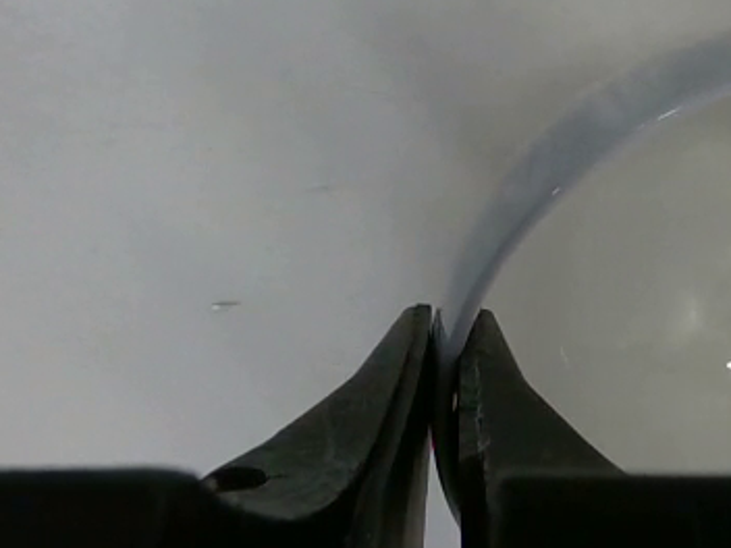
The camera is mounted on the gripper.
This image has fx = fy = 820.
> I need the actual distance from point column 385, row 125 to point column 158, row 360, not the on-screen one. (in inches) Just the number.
3.0
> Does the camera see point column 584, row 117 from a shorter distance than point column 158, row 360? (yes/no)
yes
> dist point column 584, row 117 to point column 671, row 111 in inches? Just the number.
0.7
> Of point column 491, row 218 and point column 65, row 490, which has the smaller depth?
point column 65, row 490
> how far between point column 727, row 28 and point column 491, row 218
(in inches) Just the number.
2.5
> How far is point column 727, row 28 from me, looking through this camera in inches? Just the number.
6.1
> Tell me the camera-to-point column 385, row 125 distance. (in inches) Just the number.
6.5
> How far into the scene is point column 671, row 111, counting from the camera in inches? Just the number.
6.0
